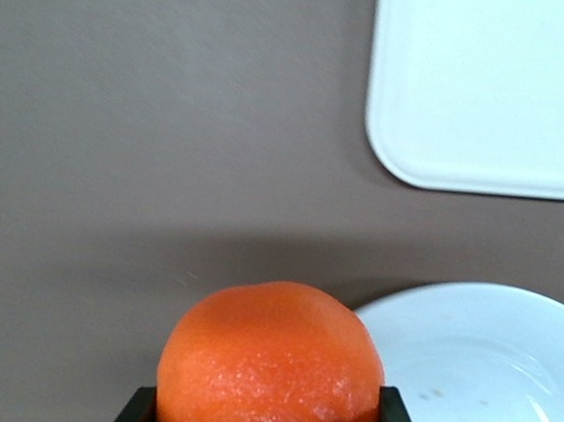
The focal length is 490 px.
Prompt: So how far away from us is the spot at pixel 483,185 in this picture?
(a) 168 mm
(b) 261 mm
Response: (b) 261 mm

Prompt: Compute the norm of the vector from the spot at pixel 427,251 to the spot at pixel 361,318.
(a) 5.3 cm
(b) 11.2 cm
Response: (a) 5.3 cm

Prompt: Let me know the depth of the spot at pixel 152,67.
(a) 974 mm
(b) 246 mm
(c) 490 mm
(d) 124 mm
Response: (b) 246 mm

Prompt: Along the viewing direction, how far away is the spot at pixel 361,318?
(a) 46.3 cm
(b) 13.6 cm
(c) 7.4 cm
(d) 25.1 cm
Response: (d) 25.1 cm

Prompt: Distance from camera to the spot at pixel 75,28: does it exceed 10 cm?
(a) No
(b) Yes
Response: (b) Yes

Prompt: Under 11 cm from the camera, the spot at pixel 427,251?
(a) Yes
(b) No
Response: (b) No

